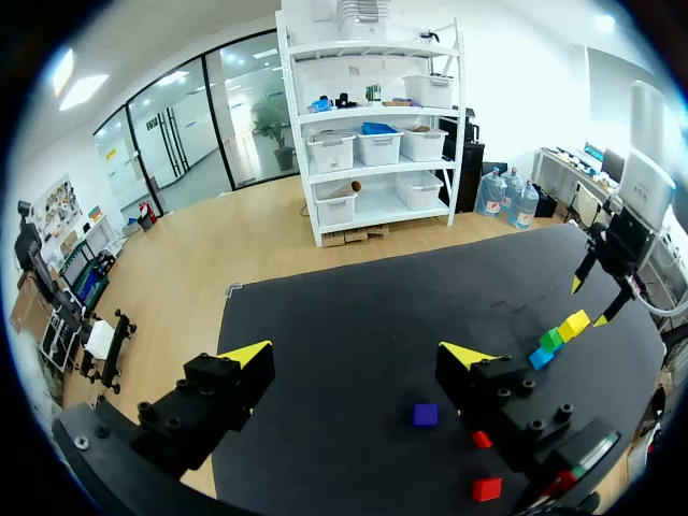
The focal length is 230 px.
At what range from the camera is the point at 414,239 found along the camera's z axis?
5.576ft

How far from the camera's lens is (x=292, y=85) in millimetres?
962

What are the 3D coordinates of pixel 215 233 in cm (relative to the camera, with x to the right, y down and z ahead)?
(-144.0, -29.9, 202.0)

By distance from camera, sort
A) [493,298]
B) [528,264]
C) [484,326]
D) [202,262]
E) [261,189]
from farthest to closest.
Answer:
[261,189] → [202,262] → [528,264] → [493,298] → [484,326]

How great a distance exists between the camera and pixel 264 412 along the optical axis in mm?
262

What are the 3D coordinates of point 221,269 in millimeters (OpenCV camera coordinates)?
(-1080, 54, 1624)

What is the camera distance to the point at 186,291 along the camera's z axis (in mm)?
1446

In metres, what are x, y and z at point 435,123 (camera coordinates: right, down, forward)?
(0.718, -1.230, 1.626)

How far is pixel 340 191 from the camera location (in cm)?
155.4

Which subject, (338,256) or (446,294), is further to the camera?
(338,256)

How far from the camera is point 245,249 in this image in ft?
5.845

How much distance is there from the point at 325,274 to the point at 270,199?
2297 mm

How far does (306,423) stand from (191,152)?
3.498 meters

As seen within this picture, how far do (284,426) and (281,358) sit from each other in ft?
0.378

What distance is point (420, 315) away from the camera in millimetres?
379

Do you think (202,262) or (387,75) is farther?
(202,262)

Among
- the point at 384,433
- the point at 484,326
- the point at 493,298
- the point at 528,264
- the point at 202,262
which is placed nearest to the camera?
the point at 384,433

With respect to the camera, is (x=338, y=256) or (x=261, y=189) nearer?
(x=338, y=256)

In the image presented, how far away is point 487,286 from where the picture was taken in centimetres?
40.9

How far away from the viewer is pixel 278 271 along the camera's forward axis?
1565 millimetres

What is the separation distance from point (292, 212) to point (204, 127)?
1.901 m

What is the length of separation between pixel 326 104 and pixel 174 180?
112.52 inches

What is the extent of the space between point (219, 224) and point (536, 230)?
8.684 ft
